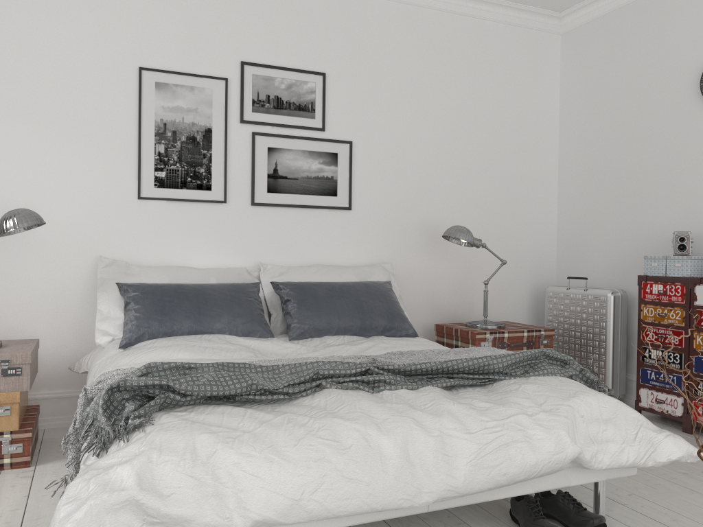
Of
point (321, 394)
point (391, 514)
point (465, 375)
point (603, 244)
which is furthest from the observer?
point (603, 244)

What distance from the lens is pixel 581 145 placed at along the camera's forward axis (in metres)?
4.82

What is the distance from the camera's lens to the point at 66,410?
11.8 feet

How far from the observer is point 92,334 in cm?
367

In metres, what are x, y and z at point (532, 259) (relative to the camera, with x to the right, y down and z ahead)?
(1.48, -0.03, 4.97)

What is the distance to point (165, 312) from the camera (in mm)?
3211

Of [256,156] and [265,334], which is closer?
[265,334]

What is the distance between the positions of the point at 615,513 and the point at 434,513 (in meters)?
0.74

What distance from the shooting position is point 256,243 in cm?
406

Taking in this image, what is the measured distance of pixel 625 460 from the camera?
84.3 inches

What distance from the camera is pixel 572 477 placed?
7.26ft

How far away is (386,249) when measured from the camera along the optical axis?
14.6ft

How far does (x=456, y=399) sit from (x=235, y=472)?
3.00 feet

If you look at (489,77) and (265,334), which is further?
(489,77)

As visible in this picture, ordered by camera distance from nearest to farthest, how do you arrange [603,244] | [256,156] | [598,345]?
1. [256,156]
2. [598,345]
3. [603,244]

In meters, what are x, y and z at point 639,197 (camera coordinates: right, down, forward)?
(2.04, -0.46, 4.32)

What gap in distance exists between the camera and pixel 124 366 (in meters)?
2.76

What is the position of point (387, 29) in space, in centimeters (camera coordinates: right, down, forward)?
(26, -170, 441)

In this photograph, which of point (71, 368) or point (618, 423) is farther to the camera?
point (71, 368)

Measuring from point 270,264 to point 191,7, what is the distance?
170cm

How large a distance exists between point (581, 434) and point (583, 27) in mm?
3757

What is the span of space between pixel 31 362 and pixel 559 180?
407 cm

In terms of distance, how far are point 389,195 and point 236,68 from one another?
4.50ft
